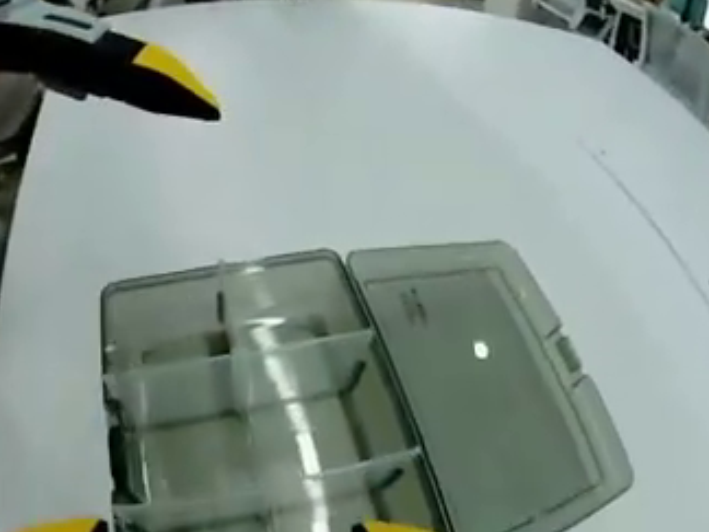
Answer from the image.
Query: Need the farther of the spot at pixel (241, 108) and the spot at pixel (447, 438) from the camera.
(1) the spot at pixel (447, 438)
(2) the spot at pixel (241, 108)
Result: 2
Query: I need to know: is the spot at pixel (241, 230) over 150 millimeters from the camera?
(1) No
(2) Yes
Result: 2
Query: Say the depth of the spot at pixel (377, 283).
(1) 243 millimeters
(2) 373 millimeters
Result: 1
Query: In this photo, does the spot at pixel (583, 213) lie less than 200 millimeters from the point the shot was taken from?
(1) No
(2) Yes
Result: 1
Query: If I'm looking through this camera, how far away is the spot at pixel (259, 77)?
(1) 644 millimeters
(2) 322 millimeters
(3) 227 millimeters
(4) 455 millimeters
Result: 4
